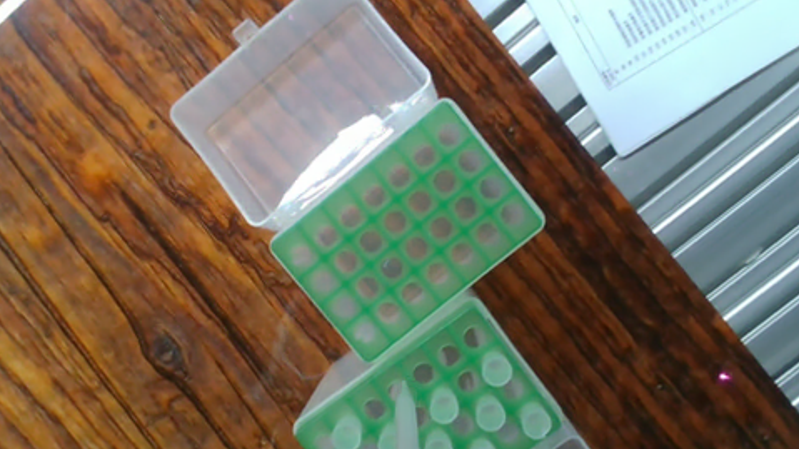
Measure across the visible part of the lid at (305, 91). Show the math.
True size ≈ 13.3 cm
Edge pixels: (210, 169), (388, 25)
Size in the image = √((388 - 210)² + (169 - 25)²) = 229 px
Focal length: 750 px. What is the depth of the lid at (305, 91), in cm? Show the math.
Distance = focal length × true size / size in the image = 750 × 13.3 / 229 = 43.6 cm
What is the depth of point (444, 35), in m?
0.512
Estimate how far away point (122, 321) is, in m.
0.540
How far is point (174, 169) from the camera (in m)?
0.526
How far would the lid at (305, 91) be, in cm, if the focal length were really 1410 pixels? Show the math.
Distance = focal length × true size / size in the image = 1410 × 13.3 / 229 = 81.9 cm
